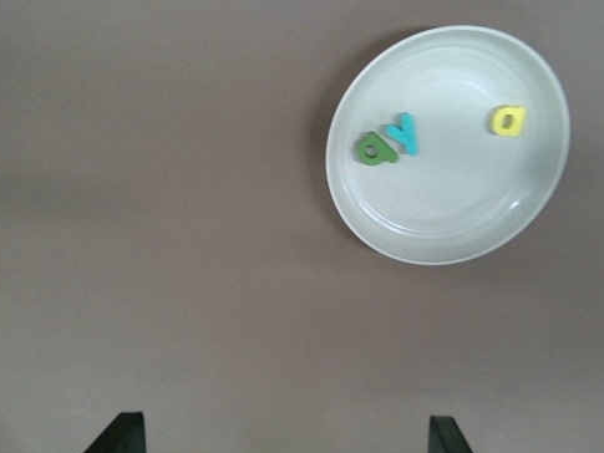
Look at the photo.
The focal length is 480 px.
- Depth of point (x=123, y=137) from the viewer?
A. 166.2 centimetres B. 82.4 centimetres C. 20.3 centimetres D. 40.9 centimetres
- D
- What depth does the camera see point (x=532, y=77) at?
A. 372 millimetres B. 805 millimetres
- A
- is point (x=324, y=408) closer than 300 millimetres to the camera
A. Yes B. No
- B
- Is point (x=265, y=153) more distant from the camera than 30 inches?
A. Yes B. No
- B
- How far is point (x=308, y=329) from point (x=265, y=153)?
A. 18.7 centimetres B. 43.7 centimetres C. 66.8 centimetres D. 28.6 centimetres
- A
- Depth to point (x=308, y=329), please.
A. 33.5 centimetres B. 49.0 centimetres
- B
